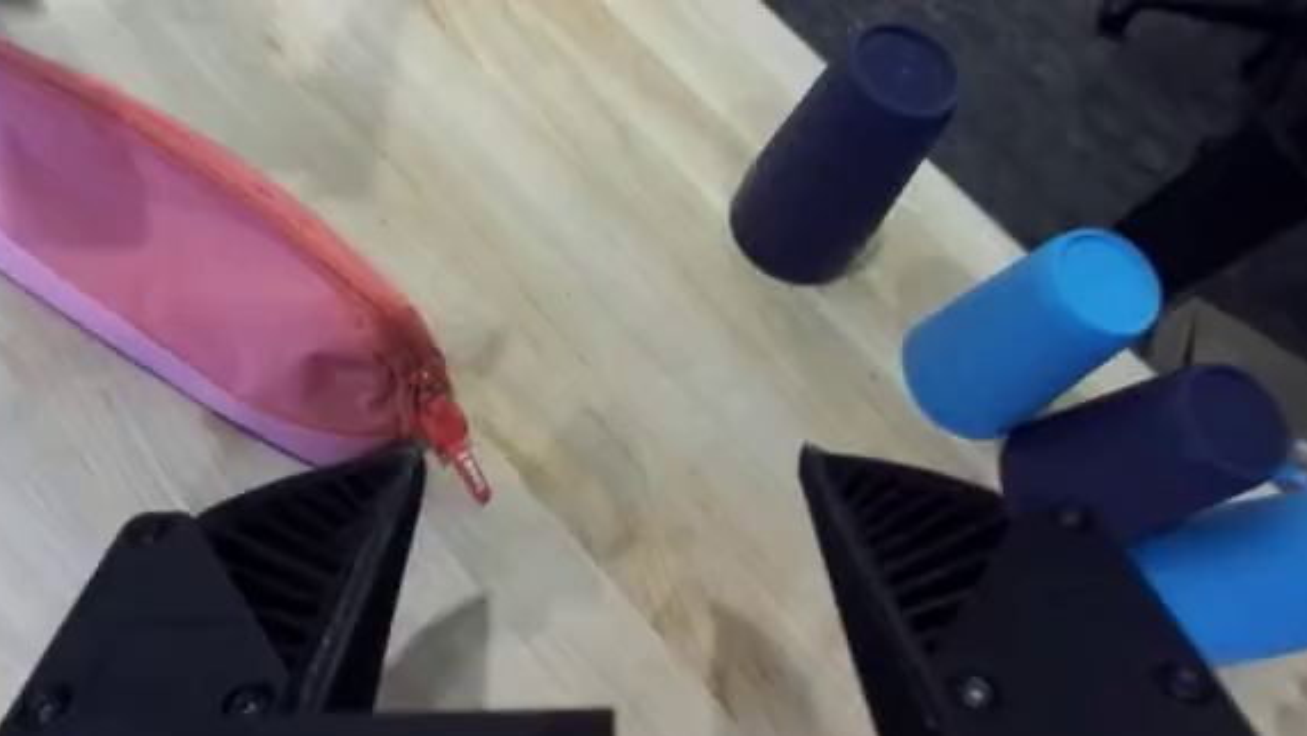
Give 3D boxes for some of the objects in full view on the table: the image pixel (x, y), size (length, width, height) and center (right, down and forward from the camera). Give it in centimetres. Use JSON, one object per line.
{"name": "dark navy cup", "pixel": [830, 174], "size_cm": [6.1, 6.0, 12.2], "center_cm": [8.1, -9.4, 41.1]}
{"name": "blue cup", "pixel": [990, 360], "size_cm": [6.2, 6.1, 10.4], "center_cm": [17.2, -0.9, 40.9]}

